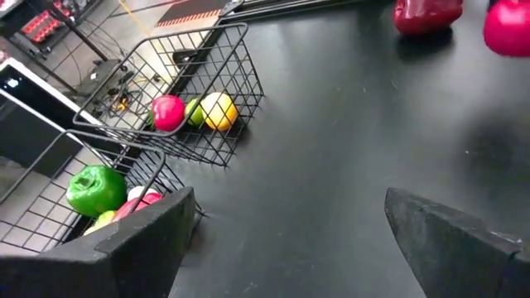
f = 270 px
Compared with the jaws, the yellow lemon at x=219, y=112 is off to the left.
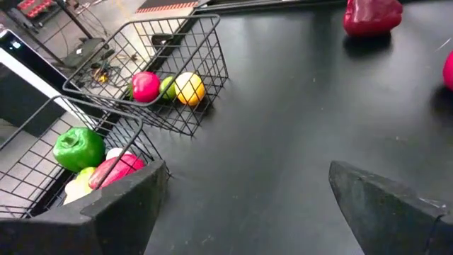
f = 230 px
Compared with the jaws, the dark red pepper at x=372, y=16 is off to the right.
